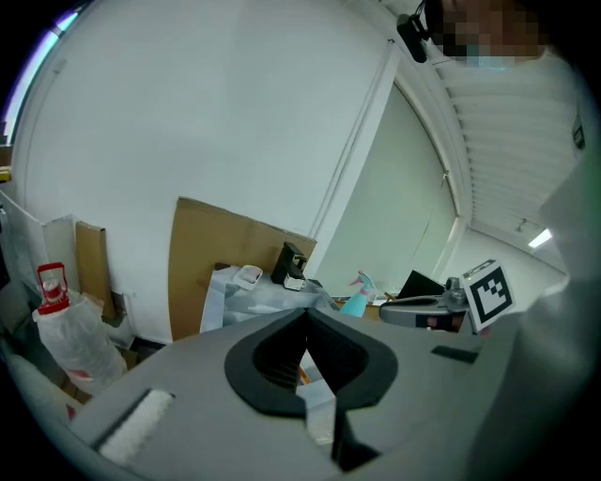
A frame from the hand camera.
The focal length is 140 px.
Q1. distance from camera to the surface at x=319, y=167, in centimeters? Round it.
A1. About 60 cm

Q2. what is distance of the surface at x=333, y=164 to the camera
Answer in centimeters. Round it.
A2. About 62 cm

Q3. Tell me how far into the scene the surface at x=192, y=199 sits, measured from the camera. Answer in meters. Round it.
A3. About 0.44 m

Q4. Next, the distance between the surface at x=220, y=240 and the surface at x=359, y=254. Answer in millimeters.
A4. About 1013 mm

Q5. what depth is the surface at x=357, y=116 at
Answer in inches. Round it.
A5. About 23 in

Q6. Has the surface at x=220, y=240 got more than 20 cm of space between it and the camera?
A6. Yes

